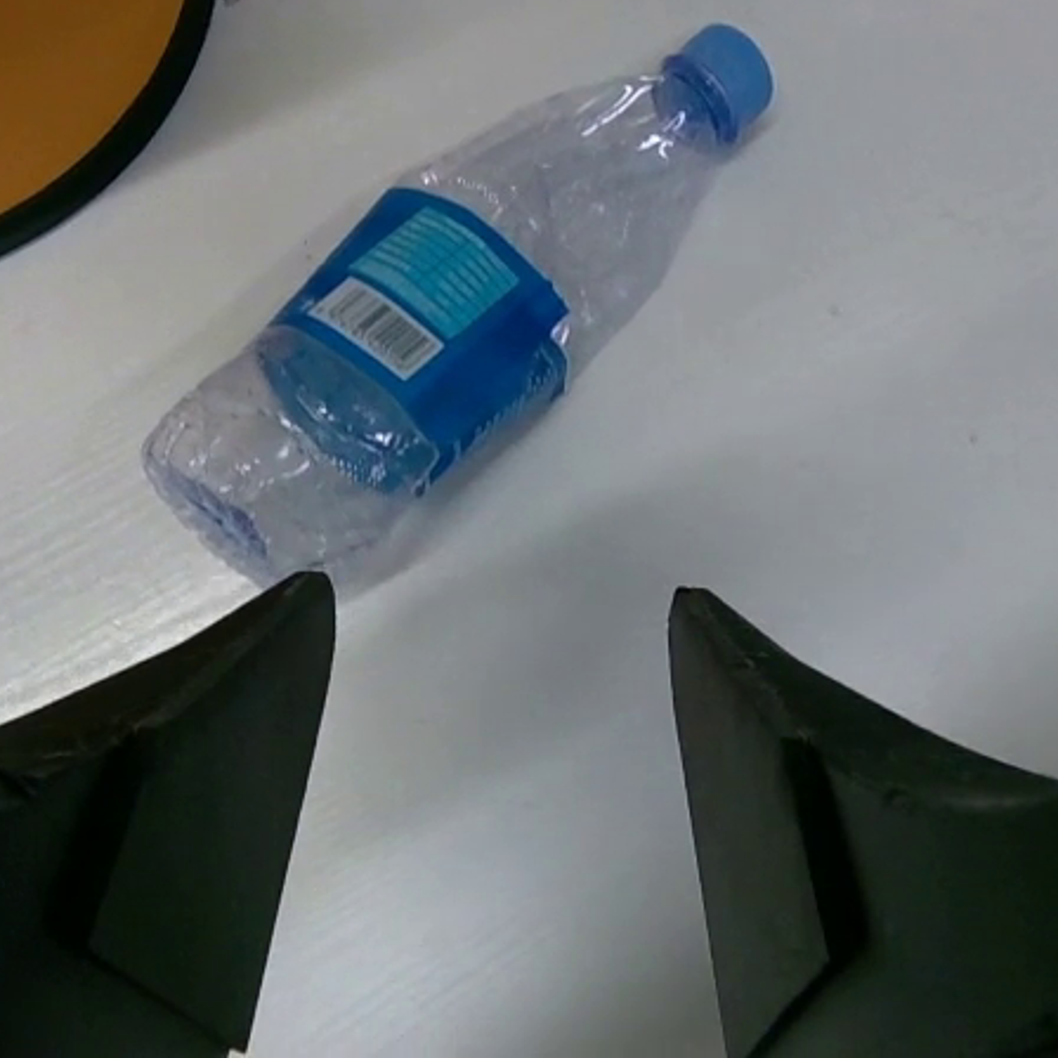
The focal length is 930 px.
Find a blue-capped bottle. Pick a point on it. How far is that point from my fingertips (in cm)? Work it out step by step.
Where the fingertips would meet: pixel (495, 603), depth ≈ 14.9 cm
Blue-capped bottle: pixel (499, 265), depth ≈ 24.9 cm
Ahead = object depth − fingertip depth = 24.9 − 14.9 = 10.0 cm
Right of the fingertips ≈ -0.3 cm
Down from the fingertips ≈ -8.0 cm
Straight-line distance = √(ahead² + right² + down²) = √(10.0² + (-0.3)² + (-8.0)²) = 12.8 cm
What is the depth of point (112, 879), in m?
0.073
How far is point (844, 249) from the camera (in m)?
0.308
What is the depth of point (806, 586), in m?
0.290
